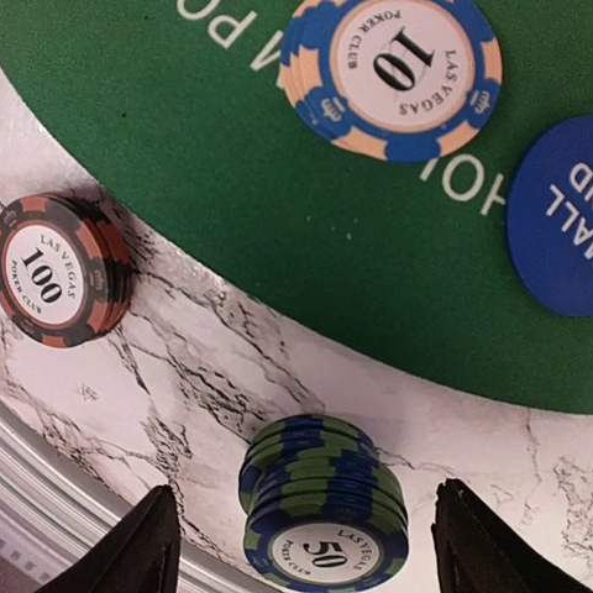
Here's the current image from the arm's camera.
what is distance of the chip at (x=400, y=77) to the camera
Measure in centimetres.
roughly 7.2 centimetres
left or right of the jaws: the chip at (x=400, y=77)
right
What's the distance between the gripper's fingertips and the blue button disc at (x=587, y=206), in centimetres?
roughly 9.7 centimetres
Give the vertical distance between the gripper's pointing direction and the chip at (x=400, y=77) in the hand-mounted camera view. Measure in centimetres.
9.3 centimetres up
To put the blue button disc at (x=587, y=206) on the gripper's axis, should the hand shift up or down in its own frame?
up
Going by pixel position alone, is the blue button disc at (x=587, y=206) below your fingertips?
no
